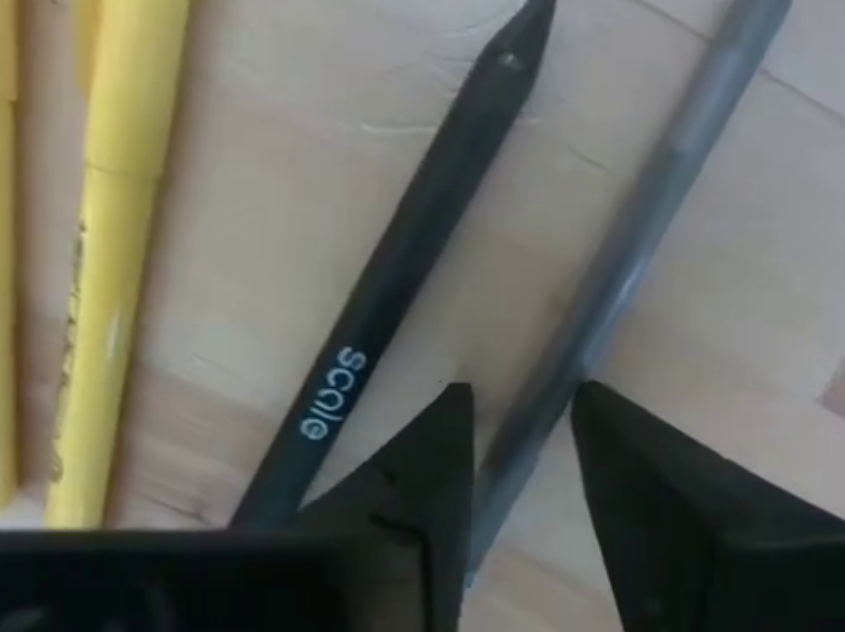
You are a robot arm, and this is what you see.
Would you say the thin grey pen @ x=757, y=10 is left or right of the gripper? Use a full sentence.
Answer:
To line up with the thin grey pen @ x=757, y=10, the gripper must shift right.
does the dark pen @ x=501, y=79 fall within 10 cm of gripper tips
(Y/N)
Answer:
Y
